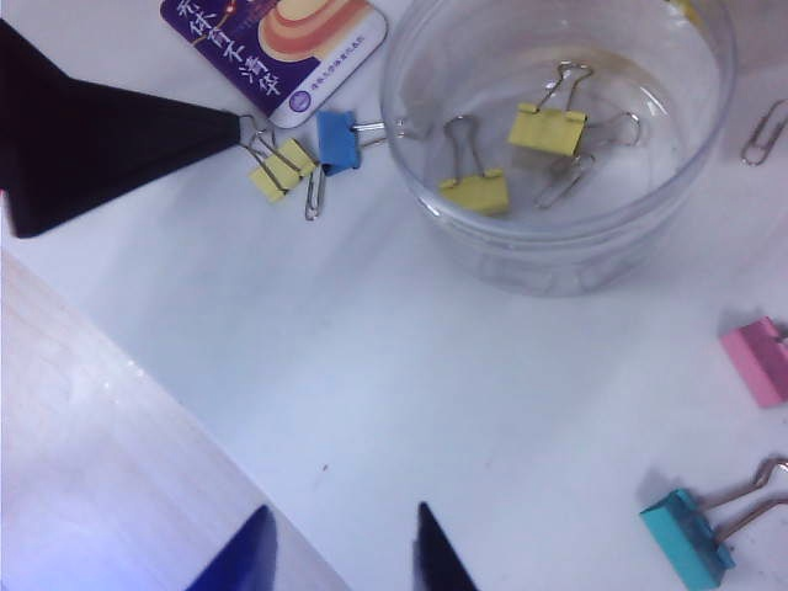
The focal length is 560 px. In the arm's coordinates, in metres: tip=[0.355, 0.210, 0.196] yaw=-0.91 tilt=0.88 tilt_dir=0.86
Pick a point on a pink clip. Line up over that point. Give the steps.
Pink clip: at (756, 347)
Spot straight below the gripper: (449, 494)
Gap right in the picture ≈ 0.101 m
Gap up in the picture ≈ 0.048 m
Picture right, in the arm's axes = (cos(yaw), sin(yaw)) = (cos(-0.91), sin(-0.91)) = (0.614, -0.790)
Picture up, in the arm's axes = (-sin(yaw), cos(yaw)) = (0.790, 0.614)
Move = gap right × picture right + gap up × picture up = 0.101 × (0.614, -0.790) + 0.048 × (0.790, 0.614) = (0.100, -0.050) m
Target = tip + move = (0.355, 0.210) + (0.100, -0.050) = (0.455, 0.160) m
Distance to move = √(0.100² + (-0.050)²) = 0.112 m
Lined up to begin with (within 0.02 m)? 0.112 ≥ 0.02, so no
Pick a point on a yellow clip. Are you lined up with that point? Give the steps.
Yellow clip: at (546, 129)
Spot straight below the gripper: (449, 494)
Gap right in the picture ≈ 0.041 m
Gap up in the picture ≈ 0.131 m
Picture right, in the arm's axes = (cos(yaw), sin(yaw)) = (cos(-0.91), sin(-0.91)) = (0.614, -0.790)
Picture up, in the arm's axes = (-sin(yaw), cos(yaw)) = (0.790, 0.614)
Move = gap right × picture right + gap up × picture up = 0.041 × (0.614, -0.790) + 0.131 × (0.790, 0.614) = (0.129, 0.048) m
Target = tip + move = (0.355, 0.210) + (0.129, 0.048) = (0.484, 0.258) m
Distance to move = √(0.129² + 0.048²) = 0.138 m
Lined up (within 0.02 m)? 0.138 ≥ 0.02, so no
